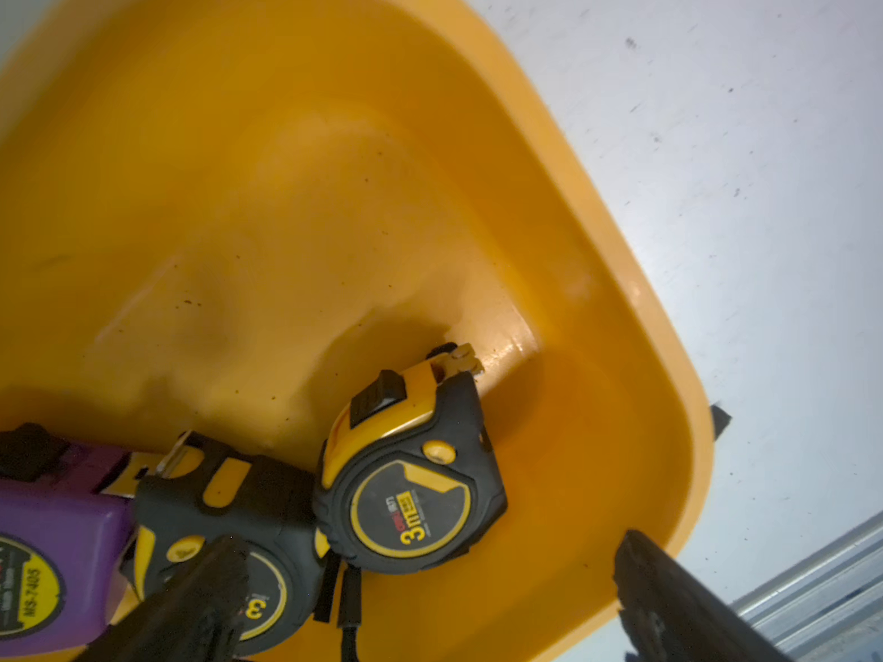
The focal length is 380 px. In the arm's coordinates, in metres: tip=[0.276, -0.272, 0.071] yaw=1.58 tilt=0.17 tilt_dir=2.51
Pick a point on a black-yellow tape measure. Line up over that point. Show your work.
Black-yellow tape measure: at (410, 496)
Spot straight below the gripper: (423, 481)
Offset right in the image ≈ -0.004 m
Offset up in the image ≈ -0.006 m
Image right, in the arm's axes = (cos(yaw), sin(yaw)) = (cos(1.58), sin(1.58)) = (-0.009, 1.000)
Image up, in the arm's axes = (-sin(yaw), cos(yaw)) = (-1.000, -0.009)
Move = offset right × image right + offset up × image up = -0.004 × (-0.009, 1.000) + (-0.006) × (-1.000, -0.009) = (0.006, -0.004) m
Target = tip + move = (0.276, -0.272) + (0.006, -0.004) = (0.282, -0.276) m
Distance to move = √(0.006² + (-0.004)²) = 0.007 m
Lined up already (within 0.02 m)? 0.007 < 0.02, so yes
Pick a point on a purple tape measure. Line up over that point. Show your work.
Purple tape measure: at (13, 524)
Spot straight below the gripper: (423, 481)
Offset right in the image ≈ -0.120 m
Offset up in the image ≈ -0.006 m
Image right, in the arm's axes = (cos(yaw), sin(yaw)) = (cos(1.58), sin(1.58)) = (-0.009, 1.000)
Image up, in the arm's axes = (-sin(yaw), cos(yaw)) = (-1.000, -0.009)
Move = offset right × image right + offset up × image up = -0.120 × (-0.009, 1.000) + (-0.006) × (-1.000, -0.009) = (0.007, -0.120) m
Target = tip + move = (0.276, -0.272) + (0.007, -0.120) = (0.283, -0.392) m
Distance to move = √(0.007² + (-0.120)²) = 0.120 m
Lined up already (within 0.02 m)? 0.120 ≥ 0.02, so no
